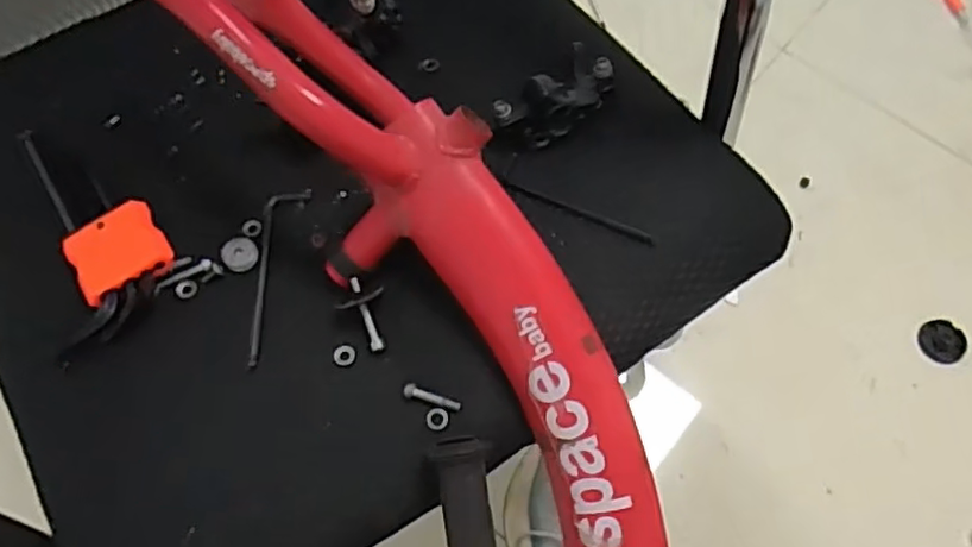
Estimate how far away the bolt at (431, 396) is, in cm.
43.0
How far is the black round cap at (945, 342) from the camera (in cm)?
93.3
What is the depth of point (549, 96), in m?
0.474
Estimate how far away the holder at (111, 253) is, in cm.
45.5
